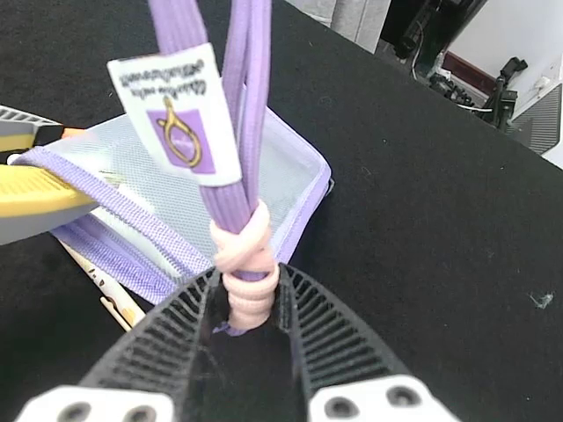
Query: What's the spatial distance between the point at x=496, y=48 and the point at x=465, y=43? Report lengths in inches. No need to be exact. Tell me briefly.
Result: roughly 5 inches
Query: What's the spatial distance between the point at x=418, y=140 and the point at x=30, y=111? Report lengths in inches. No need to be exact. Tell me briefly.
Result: roughly 13 inches
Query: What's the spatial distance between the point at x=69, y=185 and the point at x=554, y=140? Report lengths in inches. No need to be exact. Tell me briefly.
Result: roughly 58 inches
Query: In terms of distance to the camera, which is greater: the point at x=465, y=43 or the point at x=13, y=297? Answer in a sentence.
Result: My answer is the point at x=465, y=43.
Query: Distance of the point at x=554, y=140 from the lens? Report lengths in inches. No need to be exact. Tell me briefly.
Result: 50 inches, roughly.
